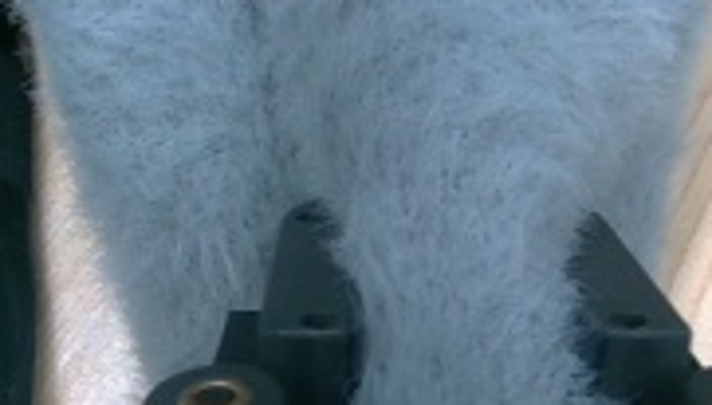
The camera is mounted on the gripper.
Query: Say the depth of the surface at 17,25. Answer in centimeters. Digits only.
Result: 14.2
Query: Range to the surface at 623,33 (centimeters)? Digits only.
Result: 11.9
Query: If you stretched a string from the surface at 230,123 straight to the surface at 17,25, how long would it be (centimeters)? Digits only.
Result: 4.7
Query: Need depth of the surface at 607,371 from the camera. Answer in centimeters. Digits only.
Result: 8.1
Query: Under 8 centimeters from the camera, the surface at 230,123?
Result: no
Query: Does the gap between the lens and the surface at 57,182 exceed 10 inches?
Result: no
